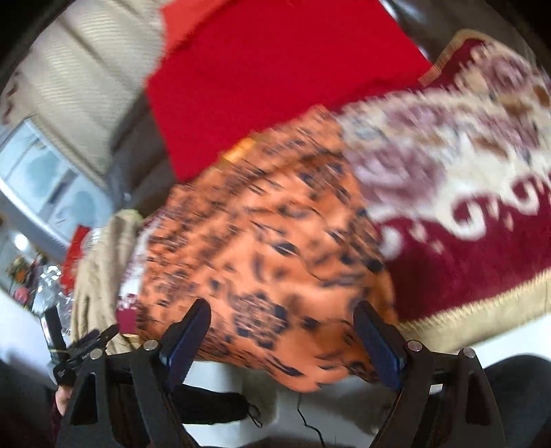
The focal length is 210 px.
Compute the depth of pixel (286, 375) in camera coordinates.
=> About 21.8 cm.
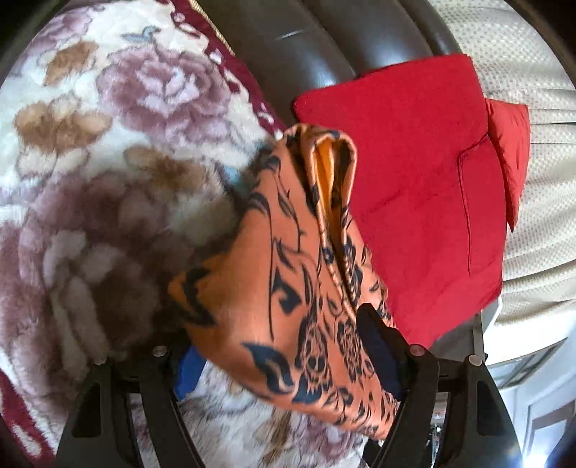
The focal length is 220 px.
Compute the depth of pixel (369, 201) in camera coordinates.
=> About 38.8 cm.
